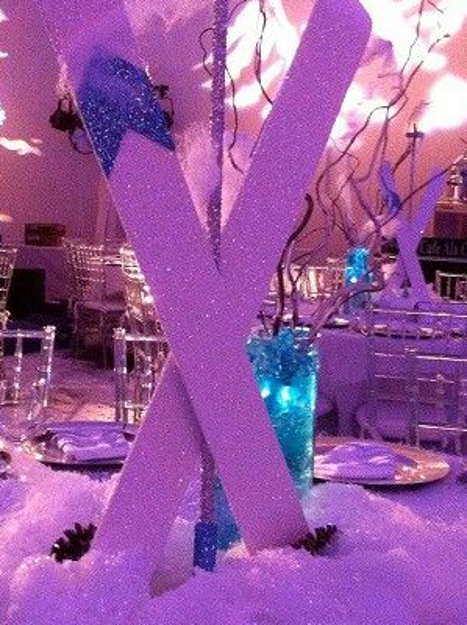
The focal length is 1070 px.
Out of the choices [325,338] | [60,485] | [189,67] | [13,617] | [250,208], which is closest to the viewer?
[13,617]

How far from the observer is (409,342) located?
319 cm

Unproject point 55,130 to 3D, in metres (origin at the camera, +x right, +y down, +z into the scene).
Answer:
(-1.72, -1.76, 10.35)

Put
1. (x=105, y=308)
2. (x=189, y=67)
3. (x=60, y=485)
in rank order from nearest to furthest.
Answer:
(x=60, y=485) → (x=105, y=308) → (x=189, y=67)

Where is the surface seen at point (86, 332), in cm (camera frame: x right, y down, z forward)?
(-101, 13, 736)

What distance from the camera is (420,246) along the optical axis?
7588 millimetres

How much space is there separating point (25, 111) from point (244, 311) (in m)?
9.87

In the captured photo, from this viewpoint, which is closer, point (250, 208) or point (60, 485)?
point (250, 208)

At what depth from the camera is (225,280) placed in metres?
1.02

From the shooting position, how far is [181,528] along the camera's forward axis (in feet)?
3.79

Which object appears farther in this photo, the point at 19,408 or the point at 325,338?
the point at 325,338

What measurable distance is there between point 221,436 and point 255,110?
27.7 ft

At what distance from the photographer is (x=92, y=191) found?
1022cm

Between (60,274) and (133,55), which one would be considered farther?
(60,274)

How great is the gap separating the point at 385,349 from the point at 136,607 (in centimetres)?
253

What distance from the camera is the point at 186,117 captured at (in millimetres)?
9722

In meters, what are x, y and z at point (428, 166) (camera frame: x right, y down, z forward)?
(1.62, -1.22, 8.83)

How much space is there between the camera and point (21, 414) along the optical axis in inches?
57.6

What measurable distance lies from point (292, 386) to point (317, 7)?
1.33ft

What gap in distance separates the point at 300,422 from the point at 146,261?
0.31 meters

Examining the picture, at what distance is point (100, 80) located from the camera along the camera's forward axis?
97cm

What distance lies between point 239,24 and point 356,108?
834 centimetres

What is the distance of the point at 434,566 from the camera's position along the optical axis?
1.02m
